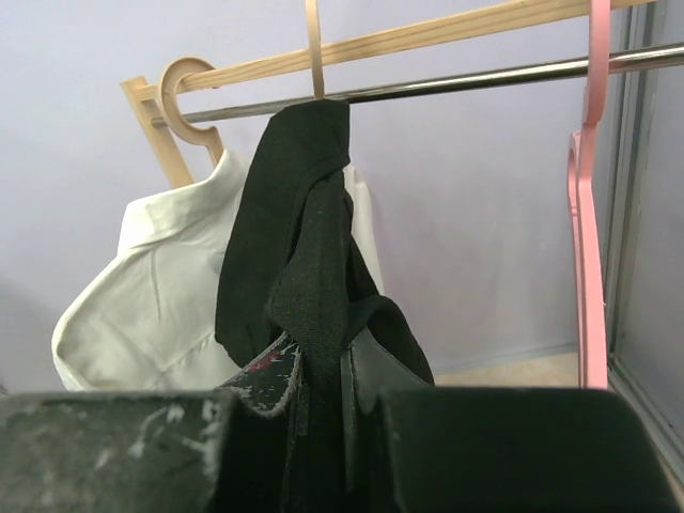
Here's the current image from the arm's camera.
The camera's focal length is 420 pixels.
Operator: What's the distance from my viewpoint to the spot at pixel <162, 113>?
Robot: 0.379 meters.
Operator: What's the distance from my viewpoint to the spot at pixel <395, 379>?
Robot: 0.084 meters.
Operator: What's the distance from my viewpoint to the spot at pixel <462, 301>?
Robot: 0.737 meters.
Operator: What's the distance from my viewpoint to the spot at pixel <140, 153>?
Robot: 0.616 meters.
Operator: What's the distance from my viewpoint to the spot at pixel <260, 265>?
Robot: 0.192 meters.
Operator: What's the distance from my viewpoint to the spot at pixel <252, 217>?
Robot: 0.194 meters.
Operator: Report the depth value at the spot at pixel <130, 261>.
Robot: 0.366 meters.
